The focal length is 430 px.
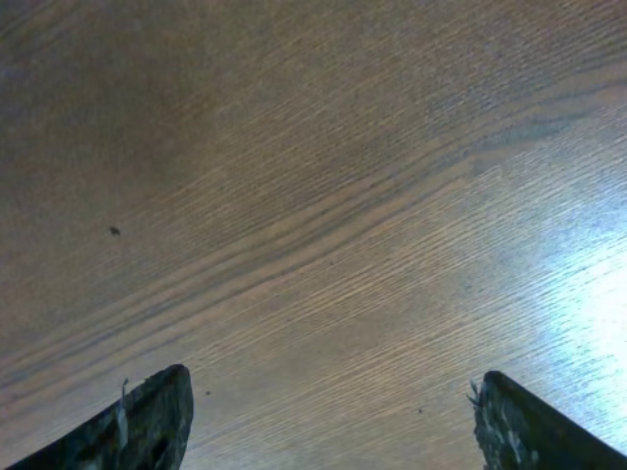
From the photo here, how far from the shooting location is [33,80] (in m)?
0.24

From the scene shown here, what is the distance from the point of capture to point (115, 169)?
240mm

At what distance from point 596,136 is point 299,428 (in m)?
0.23

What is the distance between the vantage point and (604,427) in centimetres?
23.7

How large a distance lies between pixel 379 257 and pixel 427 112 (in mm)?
80

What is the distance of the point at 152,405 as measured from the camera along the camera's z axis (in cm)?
7.7

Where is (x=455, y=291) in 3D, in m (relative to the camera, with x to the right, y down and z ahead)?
(0.079, 0.032, 0.231)

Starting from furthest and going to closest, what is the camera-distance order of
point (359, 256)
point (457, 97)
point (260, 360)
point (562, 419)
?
point (260, 360) > point (359, 256) > point (457, 97) > point (562, 419)

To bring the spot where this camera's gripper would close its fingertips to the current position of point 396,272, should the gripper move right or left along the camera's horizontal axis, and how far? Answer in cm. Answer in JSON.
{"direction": "right", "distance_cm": 4.1}

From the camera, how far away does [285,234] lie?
0.24m

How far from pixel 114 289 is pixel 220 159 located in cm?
10.1

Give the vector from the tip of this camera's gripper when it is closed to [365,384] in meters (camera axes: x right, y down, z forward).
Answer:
(0.025, 0.054, 0.154)

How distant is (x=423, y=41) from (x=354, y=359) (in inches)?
6.95

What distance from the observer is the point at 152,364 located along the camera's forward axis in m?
0.26

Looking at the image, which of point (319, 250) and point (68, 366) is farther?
point (68, 366)

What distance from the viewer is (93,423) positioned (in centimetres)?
6.8

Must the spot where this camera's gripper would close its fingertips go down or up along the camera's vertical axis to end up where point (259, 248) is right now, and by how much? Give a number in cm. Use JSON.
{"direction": "up", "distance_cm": 2.7}

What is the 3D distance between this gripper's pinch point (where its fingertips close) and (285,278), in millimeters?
148

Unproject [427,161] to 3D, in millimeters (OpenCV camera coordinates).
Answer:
(60, -39, 219)

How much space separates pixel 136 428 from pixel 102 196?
0.663ft

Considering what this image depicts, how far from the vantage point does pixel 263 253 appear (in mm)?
240

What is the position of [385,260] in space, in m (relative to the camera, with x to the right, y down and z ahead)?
(0.040, 0.014, 0.232)

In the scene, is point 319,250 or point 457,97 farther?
point 319,250

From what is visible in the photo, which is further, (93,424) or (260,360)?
(260,360)

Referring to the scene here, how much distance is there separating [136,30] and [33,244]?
0.14m

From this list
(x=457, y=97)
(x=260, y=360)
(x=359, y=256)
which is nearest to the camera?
(x=457, y=97)

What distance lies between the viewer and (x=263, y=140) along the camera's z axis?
227 mm
